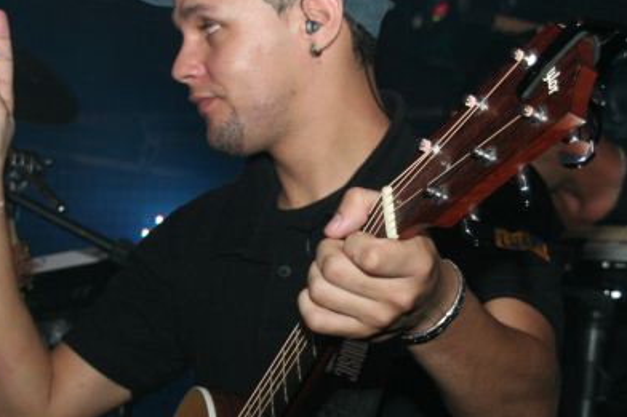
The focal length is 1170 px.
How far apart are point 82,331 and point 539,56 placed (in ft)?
5.67

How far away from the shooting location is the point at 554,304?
2.31 metres

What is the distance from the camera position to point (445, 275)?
1744 mm

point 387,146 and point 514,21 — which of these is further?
point 514,21

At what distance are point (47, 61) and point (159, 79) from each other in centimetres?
77

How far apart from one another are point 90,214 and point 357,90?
5.57 metres

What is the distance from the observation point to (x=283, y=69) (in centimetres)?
272

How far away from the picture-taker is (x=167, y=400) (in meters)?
6.78

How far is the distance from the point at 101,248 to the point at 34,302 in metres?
0.60

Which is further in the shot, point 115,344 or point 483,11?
point 483,11

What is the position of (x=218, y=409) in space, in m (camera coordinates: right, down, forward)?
(-0.20, 0.41, 2.40)

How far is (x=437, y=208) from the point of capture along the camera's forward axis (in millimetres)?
1658

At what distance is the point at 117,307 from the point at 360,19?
0.94 metres

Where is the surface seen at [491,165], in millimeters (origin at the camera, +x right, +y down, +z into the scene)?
(243, -59, 1596)

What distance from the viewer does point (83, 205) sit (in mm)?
8123

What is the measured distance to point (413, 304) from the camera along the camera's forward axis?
1.61 m

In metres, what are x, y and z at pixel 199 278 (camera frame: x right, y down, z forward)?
(-0.28, 0.17, 2.83)

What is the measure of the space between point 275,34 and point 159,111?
18.4 feet

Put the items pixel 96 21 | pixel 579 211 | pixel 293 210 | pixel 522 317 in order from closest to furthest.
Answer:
1. pixel 522 317
2. pixel 293 210
3. pixel 579 211
4. pixel 96 21

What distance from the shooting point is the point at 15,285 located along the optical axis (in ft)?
9.03

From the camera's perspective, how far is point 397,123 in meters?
2.71

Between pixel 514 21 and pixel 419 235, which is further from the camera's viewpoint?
pixel 514 21

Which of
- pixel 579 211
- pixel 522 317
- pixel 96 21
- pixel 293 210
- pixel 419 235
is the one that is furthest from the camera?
pixel 96 21
